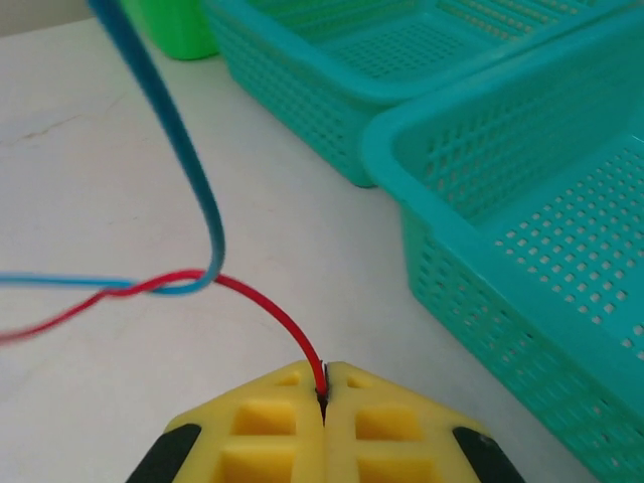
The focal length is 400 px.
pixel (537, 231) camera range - 275 mm
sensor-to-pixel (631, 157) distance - 332 mm
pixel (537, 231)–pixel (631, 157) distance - 141 mm
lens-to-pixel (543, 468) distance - 183 mm
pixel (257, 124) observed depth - 343 mm
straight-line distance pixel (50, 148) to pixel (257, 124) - 165 mm
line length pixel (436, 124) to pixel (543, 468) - 170 mm
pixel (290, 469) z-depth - 56 mm
